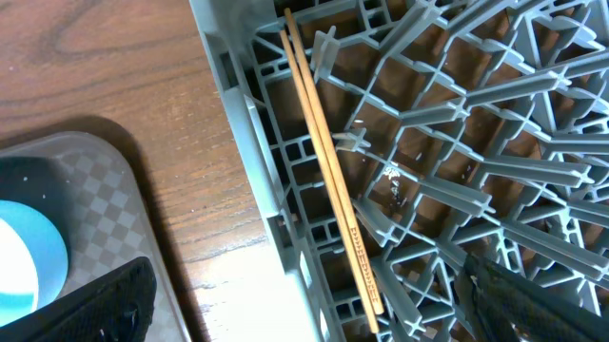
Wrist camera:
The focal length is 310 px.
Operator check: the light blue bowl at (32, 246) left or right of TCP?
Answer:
Left.
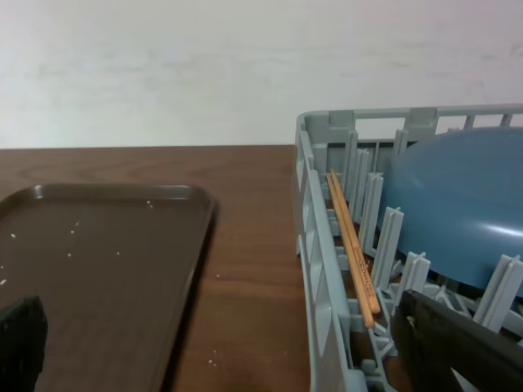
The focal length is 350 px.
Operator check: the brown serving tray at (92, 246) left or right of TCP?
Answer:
Left.
